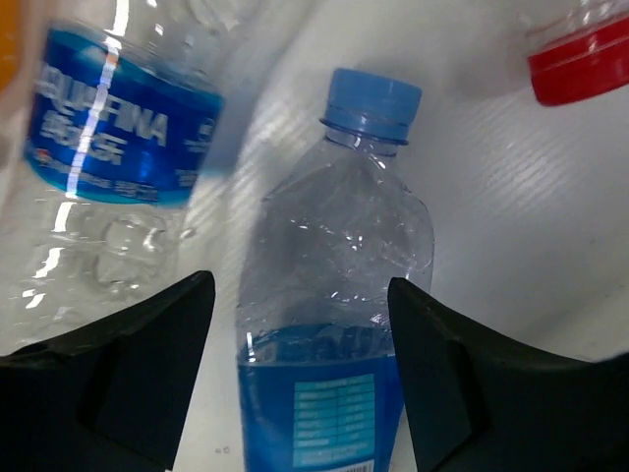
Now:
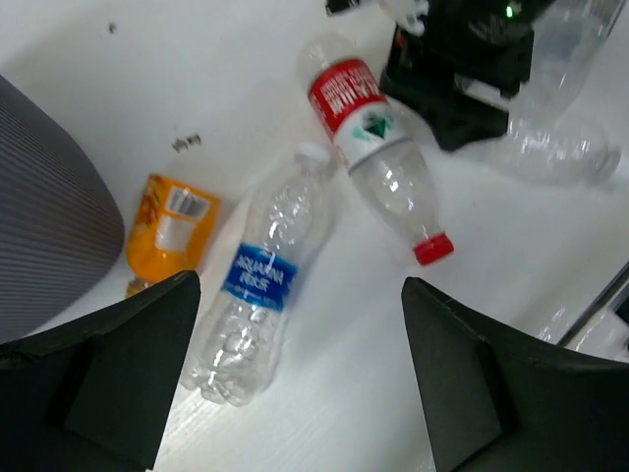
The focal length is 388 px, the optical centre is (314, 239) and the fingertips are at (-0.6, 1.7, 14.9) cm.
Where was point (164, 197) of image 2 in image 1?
out of view
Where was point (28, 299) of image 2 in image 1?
out of view
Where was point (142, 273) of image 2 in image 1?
out of view
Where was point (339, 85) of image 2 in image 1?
out of view
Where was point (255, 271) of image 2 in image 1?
[80, 110]
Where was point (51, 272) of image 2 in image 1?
out of view
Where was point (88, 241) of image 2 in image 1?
out of view
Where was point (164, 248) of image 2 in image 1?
out of view
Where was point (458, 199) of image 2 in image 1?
out of view
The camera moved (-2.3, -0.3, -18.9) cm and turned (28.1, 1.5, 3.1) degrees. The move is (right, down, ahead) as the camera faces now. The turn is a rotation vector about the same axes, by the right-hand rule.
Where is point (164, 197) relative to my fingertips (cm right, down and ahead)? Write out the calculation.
In image 1: out of view, so can't triangulate
Estimated depth ≈ 30.7 cm
Right of the camera ≈ -12.0 cm
Down from the camera ≈ -3.4 cm
Offset = (right, down, depth) - fingertips = (-12.0, -3.4, 30.7) - (-0.6, 1.7, 14.9) = (-11.4, -5.1, 15.8) cm
Would the fingertips close on that exact spot? no
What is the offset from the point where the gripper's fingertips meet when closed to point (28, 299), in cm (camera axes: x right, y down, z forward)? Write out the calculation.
In image 1: out of view, so can't triangulate
Estimated depth ≈ 29.6 cm
Right of the camera ≈ -22.2 cm
Down from the camera ≈ 4.6 cm
Offset = (right, down, depth) - fingertips = (-22.2, 4.6, 29.6) - (-0.6, 1.7, 14.9) = (-21.6, 2.9, 14.7) cm
Would the fingertips close on that exact spot? no
